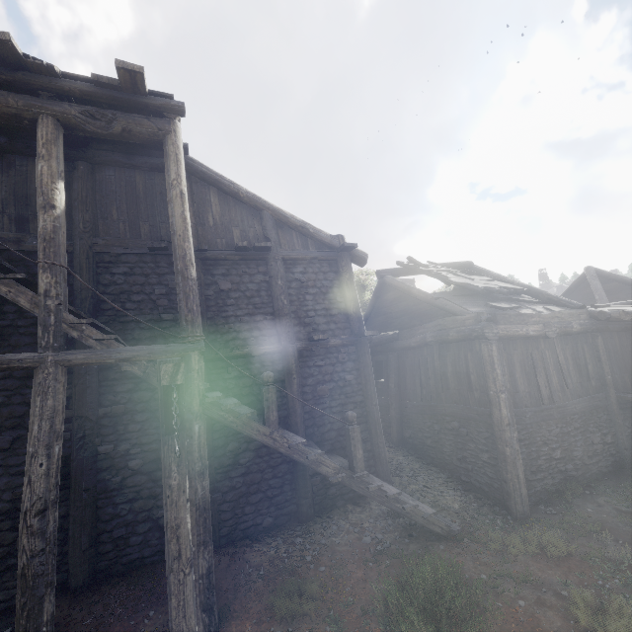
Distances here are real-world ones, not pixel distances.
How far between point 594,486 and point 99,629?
12.7m

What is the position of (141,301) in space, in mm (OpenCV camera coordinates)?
(-4525, -372, 8203)

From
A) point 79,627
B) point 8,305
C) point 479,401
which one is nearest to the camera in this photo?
point 79,627

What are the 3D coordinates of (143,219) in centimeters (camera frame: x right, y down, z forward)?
(-470, -263, 862)

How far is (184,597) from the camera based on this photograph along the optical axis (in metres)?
3.64

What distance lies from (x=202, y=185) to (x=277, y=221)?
243cm

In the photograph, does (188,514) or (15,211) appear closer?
(188,514)

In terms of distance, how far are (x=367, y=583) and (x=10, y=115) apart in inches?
458

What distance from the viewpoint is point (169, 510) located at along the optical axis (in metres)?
3.73

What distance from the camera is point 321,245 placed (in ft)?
34.6

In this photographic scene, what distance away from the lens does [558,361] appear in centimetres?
1016

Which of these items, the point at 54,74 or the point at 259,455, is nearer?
the point at 54,74

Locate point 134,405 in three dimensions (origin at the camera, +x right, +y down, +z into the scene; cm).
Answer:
(-440, 217, 767)

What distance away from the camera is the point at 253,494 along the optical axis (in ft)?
27.0

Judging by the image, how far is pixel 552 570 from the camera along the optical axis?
6398 mm

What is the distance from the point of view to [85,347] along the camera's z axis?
7469 millimetres

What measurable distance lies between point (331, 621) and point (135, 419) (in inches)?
229

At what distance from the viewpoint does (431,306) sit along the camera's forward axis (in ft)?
38.2

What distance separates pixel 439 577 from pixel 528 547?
2782mm

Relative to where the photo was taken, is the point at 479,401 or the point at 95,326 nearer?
the point at 95,326

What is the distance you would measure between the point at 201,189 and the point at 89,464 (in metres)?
7.65

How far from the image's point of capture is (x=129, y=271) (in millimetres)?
8258

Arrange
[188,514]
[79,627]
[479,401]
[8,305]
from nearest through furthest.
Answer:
1. [188,514]
2. [79,627]
3. [8,305]
4. [479,401]
